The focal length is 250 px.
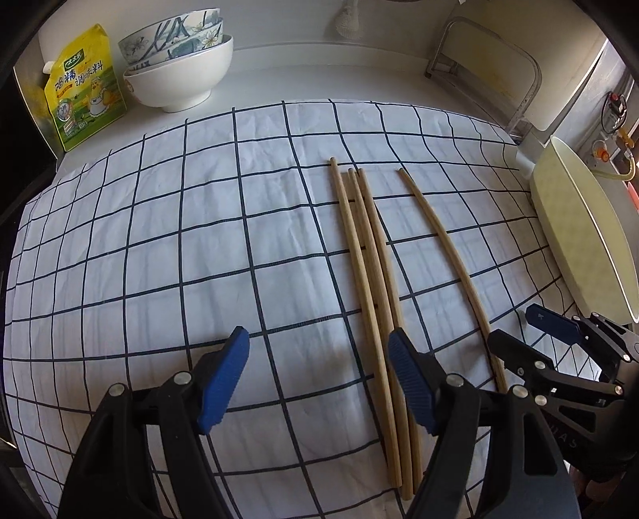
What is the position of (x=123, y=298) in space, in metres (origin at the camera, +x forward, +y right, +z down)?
(0.124, -0.130, 0.021)

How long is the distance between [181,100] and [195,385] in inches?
11.10

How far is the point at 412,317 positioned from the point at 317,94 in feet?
0.893

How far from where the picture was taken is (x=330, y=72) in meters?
0.283

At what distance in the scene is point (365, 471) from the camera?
100 mm

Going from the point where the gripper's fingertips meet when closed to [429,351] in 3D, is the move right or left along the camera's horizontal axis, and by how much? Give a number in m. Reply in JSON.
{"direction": "right", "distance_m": 0.069}

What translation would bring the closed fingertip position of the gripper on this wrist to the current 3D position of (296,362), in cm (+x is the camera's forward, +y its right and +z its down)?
(-0.7, -1.1, 1.6)

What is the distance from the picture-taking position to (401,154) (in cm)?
20.5

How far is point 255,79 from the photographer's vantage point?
0.256 m

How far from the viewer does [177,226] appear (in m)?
0.149

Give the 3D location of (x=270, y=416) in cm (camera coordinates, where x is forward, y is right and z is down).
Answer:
(11.0, -2.6, 7.9)

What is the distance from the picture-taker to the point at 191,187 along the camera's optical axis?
0.163 m

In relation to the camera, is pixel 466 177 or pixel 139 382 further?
pixel 466 177

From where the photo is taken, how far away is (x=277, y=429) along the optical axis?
0.108 metres

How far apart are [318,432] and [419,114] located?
0.970 feet

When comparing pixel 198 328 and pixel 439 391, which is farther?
pixel 198 328

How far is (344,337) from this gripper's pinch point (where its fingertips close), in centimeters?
1.5

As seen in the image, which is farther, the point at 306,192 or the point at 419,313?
the point at 306,192

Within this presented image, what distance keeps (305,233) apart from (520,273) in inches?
7.65

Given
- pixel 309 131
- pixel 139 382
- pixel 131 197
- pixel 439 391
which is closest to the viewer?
pixel 439 391

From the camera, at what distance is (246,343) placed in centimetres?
11.1

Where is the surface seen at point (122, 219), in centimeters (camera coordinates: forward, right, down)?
(14.6, -15.7, -3.8)

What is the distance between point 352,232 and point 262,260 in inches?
2.37

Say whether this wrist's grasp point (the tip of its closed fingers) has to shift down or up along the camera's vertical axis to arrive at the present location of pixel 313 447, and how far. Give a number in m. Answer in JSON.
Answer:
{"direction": "down", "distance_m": 0.061}

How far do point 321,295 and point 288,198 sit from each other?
74mm

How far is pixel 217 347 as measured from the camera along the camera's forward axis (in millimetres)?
122

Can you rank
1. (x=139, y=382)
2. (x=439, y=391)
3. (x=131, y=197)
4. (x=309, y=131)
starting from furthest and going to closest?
(x=309, y=131) → (x=131, y=197) → (x=139, y=382) → (x=439, y=391)
